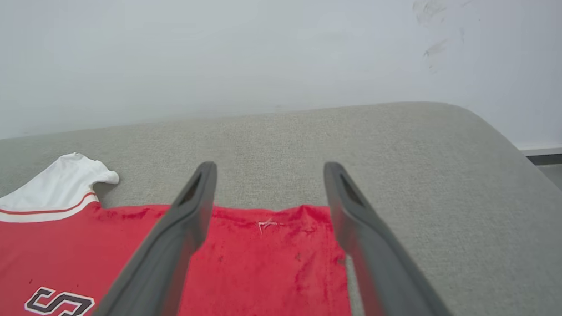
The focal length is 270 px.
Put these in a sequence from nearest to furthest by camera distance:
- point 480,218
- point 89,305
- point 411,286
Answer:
point 411,286
point 89,305
point 480,218

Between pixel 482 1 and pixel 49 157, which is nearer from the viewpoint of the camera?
pixel 49 157

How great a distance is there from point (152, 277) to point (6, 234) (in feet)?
1.26

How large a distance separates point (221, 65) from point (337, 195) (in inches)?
23.44

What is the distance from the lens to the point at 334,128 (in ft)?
1.37

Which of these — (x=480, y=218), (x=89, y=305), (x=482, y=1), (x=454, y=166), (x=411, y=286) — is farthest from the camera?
(x=482, y=1)

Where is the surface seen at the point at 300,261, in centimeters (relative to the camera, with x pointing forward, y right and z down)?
(24.7, 1.8, 9.4)

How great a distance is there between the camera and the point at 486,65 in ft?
2.02

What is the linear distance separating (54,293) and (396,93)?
0.70 metres

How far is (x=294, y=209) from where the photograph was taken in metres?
0.28

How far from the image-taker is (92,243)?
0.907 feet

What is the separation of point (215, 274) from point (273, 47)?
497 millimetres

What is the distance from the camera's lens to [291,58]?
609 millimetres

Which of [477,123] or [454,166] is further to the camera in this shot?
[477,123]

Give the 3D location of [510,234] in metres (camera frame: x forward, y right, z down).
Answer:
(0.259, 0.215, 0.072)

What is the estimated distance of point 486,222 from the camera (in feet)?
0.89

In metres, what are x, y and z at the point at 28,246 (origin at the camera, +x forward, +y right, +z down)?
(0.280, -0.281, 0.100)

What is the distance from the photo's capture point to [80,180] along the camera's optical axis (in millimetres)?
350

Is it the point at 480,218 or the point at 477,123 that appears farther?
the point at 477,123

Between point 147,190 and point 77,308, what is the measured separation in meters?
0.14

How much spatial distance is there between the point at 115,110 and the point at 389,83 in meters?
0.69

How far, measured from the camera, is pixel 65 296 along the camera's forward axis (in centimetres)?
23.5

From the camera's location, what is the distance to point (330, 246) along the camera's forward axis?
252 millimetres
